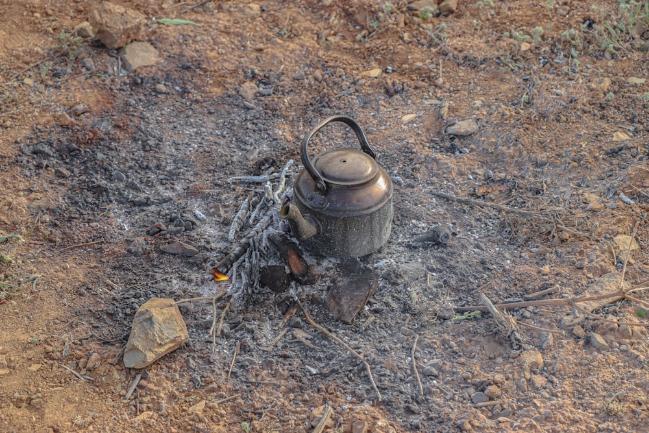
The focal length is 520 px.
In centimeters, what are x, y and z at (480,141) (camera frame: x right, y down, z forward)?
(137, -66, 462)

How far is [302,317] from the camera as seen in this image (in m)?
3.42

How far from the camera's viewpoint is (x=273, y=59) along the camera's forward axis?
17.7 ft

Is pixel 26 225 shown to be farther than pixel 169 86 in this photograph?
No

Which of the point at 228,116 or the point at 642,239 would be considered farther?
the point at 228,116

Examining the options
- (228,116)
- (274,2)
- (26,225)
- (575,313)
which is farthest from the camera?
(274,2)

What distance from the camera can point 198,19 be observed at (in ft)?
18.7

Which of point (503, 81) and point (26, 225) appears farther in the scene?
point (503, 81)

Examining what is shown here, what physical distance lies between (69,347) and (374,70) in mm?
3755

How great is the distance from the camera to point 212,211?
4043 millimetres

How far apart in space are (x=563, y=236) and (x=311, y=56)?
10.1 ft

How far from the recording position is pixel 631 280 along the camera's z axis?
346 centimetres

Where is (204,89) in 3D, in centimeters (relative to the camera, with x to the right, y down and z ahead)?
(-117, -124, 514)

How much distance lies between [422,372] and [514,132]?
249 centimetres

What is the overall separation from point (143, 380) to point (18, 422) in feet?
2.02

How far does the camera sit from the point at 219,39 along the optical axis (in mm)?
5492

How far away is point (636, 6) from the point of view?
5.38 m

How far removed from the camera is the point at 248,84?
17.0 feet

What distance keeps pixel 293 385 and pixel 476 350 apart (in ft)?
3.63

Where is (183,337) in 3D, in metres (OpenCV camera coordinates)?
(-0.83, 0.71, 3.08)

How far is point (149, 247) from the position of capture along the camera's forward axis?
3742 mm

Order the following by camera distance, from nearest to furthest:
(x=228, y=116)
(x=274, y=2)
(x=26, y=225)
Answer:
(x=26, y=225) < (x=228, y=116) < (x=274, y=2)

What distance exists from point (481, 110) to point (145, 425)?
3.80 meters
